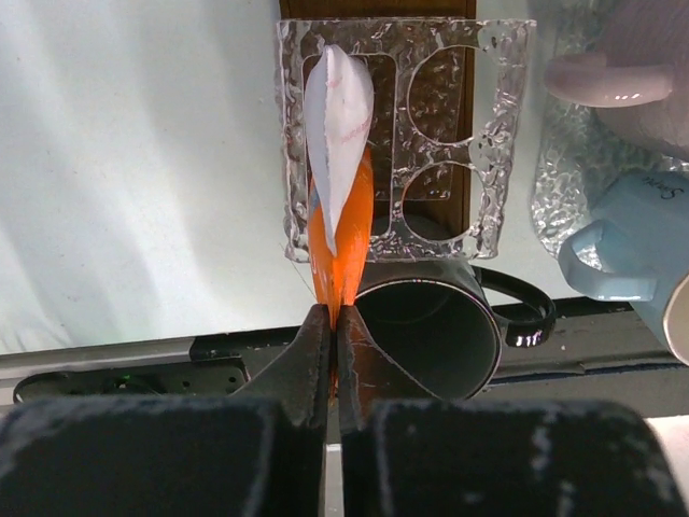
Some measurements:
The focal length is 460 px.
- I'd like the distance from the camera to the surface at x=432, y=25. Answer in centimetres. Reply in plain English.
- I'd say 16.9 centimeters.
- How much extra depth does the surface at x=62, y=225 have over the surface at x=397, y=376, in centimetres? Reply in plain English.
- Close to 24.0 centimeters.
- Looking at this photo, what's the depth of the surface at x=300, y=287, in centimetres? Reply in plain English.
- Estimated at 34.9 centimeters.
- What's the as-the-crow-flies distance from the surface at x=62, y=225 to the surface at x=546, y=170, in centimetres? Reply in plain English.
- About 33.6 centimeters apart.
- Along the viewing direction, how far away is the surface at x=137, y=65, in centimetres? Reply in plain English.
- Close to 27.7 centimeters.
